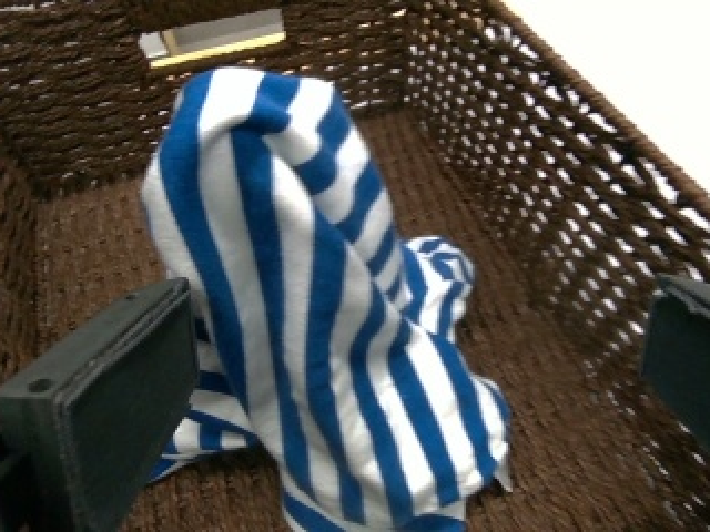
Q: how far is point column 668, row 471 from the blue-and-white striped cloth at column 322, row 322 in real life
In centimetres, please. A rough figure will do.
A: approximately 17 centimetres
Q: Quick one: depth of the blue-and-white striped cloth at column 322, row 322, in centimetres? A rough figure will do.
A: approximately 13 centimetres
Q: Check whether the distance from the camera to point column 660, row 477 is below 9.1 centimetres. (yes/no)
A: no
